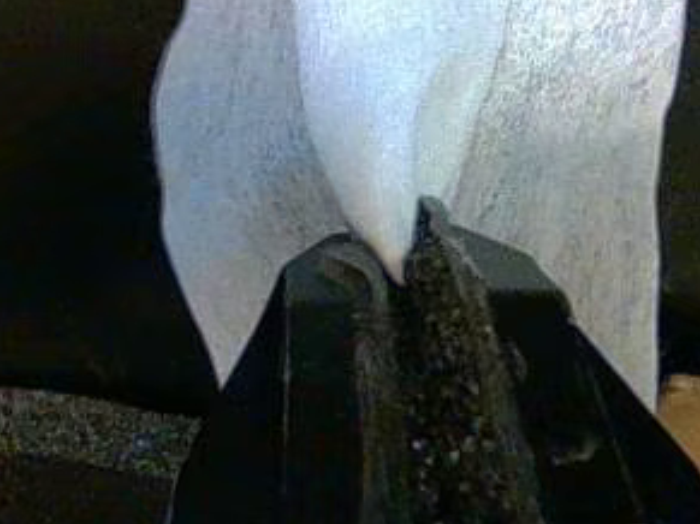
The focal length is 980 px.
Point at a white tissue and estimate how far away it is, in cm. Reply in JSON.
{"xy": [426, 13], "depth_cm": 10.5}
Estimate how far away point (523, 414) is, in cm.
6.8
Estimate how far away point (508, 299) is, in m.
0.077
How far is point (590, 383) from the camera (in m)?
0.071
